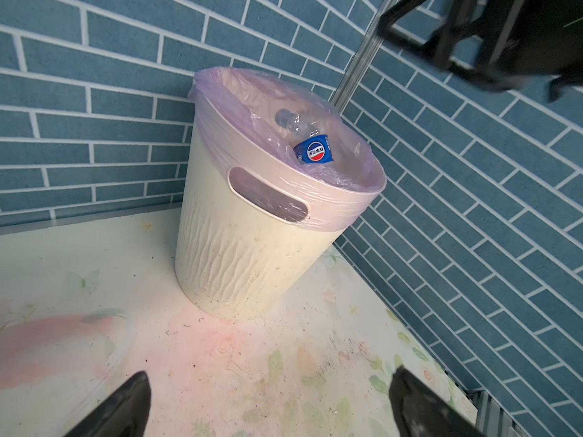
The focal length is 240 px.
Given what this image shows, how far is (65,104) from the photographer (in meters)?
0.315

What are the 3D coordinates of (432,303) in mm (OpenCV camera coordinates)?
(359, 207, 655)

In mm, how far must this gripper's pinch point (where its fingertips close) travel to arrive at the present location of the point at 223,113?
210

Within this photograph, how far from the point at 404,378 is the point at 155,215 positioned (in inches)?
20.41

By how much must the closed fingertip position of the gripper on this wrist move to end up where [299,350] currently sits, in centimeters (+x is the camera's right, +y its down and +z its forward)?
(2.2, 17.4, 35.3)

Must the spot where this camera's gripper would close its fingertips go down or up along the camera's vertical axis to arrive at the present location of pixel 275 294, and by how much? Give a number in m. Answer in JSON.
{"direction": "down", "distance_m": 0.061}

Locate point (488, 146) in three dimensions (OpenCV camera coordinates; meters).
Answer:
(0.391, -0.133, 0.538)

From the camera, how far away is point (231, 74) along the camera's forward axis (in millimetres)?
347

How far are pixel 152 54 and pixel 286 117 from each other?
0.215 meters

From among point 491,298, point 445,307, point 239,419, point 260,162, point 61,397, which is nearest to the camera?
point 260,162

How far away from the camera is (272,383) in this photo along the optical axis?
0.381 m

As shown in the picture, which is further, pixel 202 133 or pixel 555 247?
pixel 555 247

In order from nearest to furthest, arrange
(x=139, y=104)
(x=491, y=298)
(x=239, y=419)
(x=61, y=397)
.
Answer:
(x=61, y=397) → (x=239, y=419) → (x=139, y=104) → (x=491, y=298)

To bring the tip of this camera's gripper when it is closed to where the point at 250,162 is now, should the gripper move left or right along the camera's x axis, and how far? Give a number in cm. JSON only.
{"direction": "left", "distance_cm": 3.2}

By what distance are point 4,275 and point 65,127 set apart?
20.9cm

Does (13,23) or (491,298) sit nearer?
(13,23)

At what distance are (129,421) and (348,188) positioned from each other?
22.9 centimetres

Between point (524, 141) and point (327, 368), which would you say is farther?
point (524, 141)

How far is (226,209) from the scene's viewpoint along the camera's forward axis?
0.272 metres

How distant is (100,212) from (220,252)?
12.52 inches

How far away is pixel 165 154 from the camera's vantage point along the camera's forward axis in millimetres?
466

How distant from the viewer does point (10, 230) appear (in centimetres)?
33.8

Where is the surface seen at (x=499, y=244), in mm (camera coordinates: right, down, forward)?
(432, 53, 553)

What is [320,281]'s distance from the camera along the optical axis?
1.963 ft

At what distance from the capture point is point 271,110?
415 mm

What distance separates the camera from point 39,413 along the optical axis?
0.765ft

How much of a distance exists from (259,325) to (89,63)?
0.445 m
